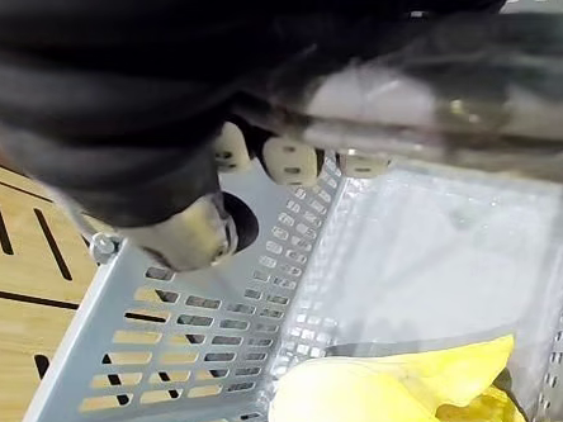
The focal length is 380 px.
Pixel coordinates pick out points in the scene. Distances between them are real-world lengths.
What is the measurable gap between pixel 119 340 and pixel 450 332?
0.807ft

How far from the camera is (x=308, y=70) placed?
0.204 feet

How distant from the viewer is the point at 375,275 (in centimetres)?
35.6

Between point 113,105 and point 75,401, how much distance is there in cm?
22.9

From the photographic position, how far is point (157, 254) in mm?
99

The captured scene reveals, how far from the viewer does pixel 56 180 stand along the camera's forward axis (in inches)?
2.72

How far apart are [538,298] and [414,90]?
306mm

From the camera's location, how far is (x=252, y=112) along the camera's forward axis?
71 millimetres

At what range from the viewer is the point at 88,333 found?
0.736ft

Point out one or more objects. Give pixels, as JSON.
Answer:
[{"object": "yellow vegetable", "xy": [397, 402]}]

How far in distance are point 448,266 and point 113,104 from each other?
0.33 meters

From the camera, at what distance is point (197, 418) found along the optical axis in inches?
11.51

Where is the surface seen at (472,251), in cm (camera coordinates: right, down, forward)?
(16.3, 3.5, 32.2)

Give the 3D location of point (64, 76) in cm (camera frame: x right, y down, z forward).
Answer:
(-3.0, -1.9, 5.4)

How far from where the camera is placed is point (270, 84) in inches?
2.57

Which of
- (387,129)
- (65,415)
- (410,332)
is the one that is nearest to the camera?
(387,129)

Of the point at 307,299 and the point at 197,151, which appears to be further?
the point at 307,299

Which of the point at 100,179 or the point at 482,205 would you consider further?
the point at 482,205
